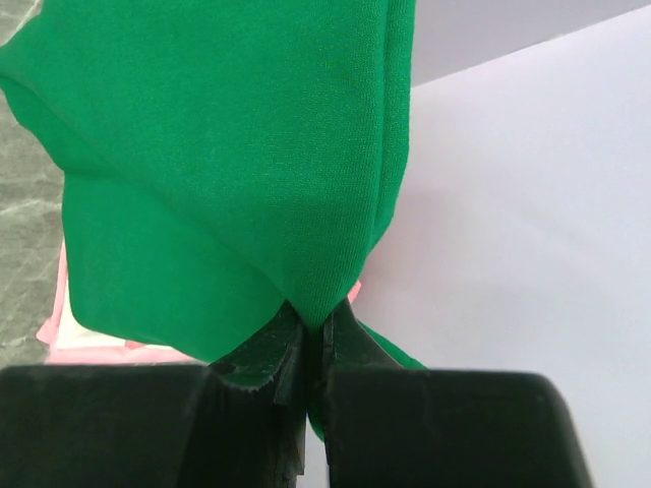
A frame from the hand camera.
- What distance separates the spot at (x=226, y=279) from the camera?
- 175 millimeters
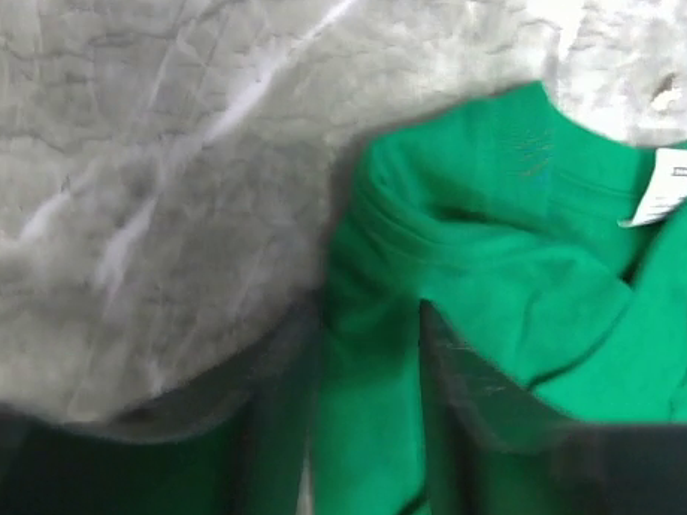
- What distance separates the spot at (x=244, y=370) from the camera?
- 96 millimeters
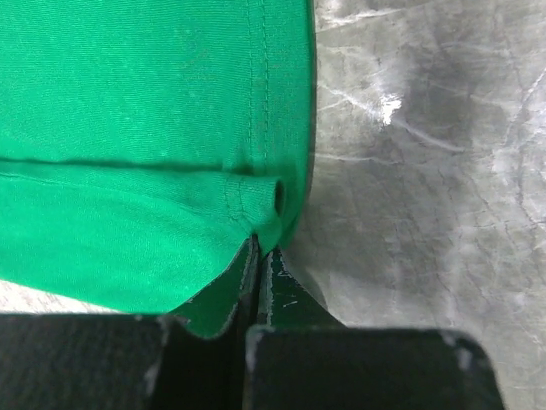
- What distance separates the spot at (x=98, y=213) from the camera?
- 193 millimeters
